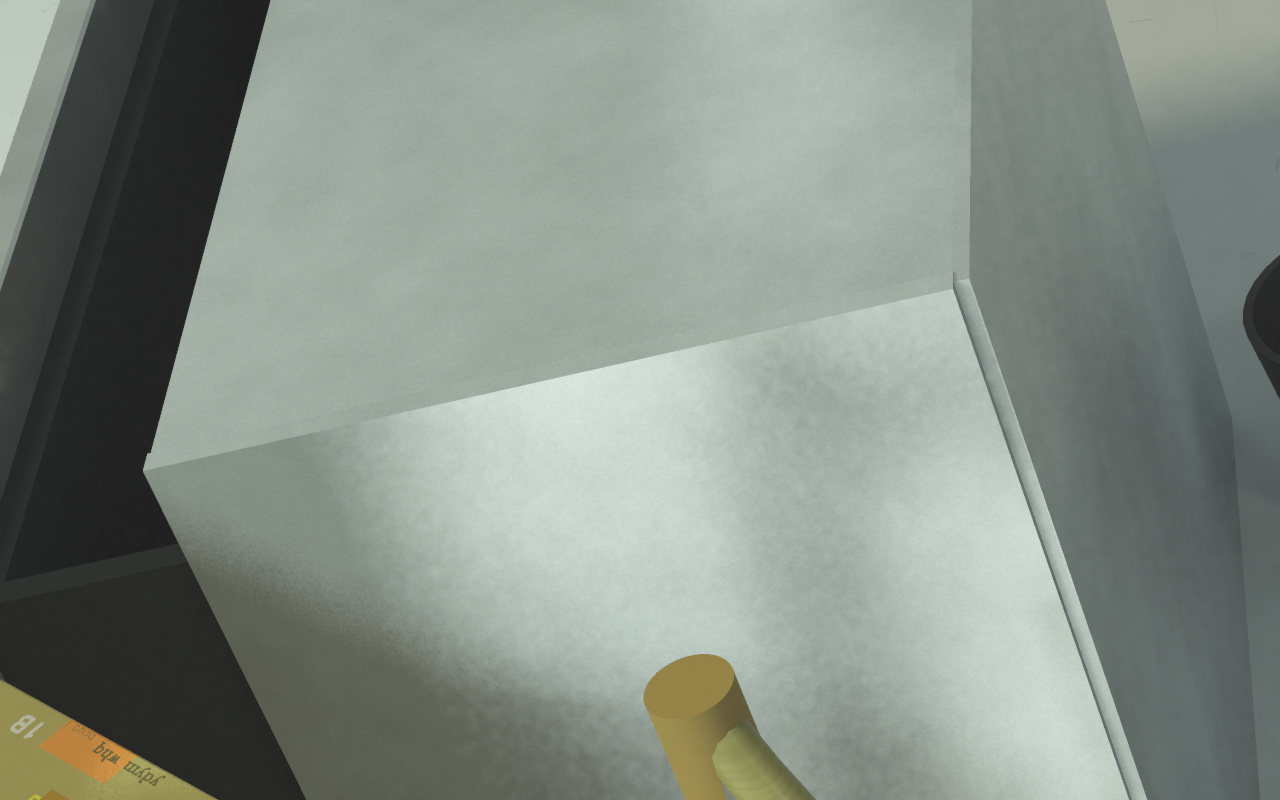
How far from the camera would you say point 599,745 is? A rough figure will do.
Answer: about 98 cm
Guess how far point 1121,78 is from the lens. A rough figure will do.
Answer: about 125 cm
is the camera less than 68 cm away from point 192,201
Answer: no
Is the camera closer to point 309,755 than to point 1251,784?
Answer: yes
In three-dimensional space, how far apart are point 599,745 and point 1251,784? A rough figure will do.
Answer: about 27 cm
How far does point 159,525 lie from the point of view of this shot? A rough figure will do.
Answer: about 110 cm
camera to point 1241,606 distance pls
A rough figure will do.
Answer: about 125 cm
